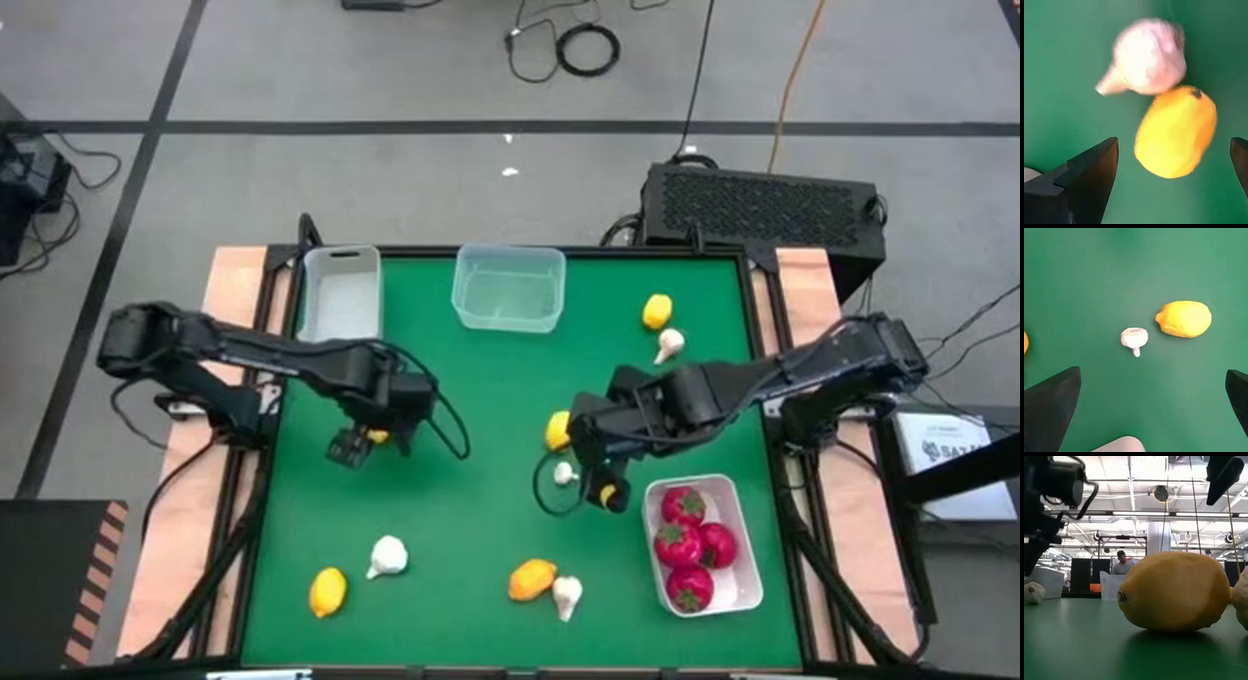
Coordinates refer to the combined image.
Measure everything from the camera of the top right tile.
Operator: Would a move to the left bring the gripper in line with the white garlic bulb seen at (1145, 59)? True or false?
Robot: true
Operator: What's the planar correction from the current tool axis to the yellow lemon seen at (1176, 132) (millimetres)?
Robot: 0 millimeters left and 6 millimeters up to line up with the yellow lemon seen at (1176, 132).
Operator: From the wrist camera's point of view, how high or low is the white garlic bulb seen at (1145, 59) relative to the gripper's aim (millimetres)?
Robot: It's 46 millimeters up.
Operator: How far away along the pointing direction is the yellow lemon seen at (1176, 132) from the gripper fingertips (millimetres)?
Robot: 9 millimeters along the approach axis.
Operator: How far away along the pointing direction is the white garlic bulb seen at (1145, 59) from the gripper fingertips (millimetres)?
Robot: 13 millimeters or so.
